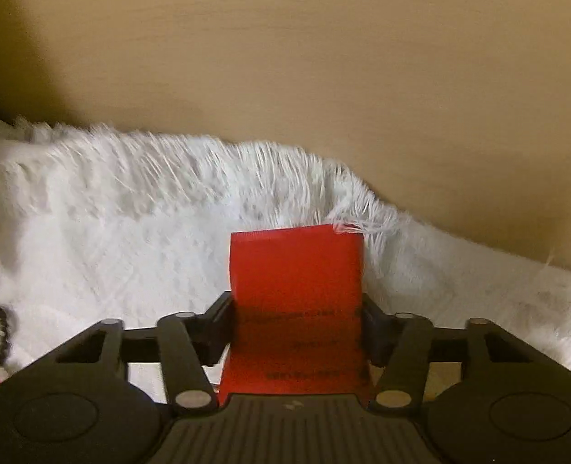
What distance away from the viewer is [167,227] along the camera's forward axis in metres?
0.168

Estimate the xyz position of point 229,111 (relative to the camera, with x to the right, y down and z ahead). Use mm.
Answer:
(-26, -55, 148)

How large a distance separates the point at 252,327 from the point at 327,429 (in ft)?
0.214

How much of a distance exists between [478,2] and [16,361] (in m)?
0.351

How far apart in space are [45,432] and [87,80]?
182 millimetres

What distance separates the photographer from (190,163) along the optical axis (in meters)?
0.160

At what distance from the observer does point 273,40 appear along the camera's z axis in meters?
0.112

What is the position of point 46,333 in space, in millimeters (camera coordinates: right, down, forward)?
(-186, 81, 211)

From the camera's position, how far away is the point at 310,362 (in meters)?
0.107

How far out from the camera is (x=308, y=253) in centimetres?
11.5

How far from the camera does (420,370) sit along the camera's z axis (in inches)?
2.57

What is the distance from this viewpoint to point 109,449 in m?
0.042

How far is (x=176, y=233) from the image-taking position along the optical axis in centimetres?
16.9

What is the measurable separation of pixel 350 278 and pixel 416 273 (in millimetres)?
59

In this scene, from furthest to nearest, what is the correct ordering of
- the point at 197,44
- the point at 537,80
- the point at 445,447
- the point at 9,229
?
the point at 9,229, the point at 197,44, the point at 537,80, the point at 445,447

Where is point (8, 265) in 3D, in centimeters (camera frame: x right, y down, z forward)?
(-22.4, 3.0, 20.9)

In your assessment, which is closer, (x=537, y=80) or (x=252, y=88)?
(x=537, y=80)

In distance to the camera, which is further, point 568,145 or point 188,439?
point 568,145

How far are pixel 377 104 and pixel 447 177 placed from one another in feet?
0.153

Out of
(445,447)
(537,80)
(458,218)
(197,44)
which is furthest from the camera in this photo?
(458,218)

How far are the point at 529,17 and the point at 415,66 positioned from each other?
0.148 feet

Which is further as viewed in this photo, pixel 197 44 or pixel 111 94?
pixel 111 94

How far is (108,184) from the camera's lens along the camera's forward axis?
0.160 metres
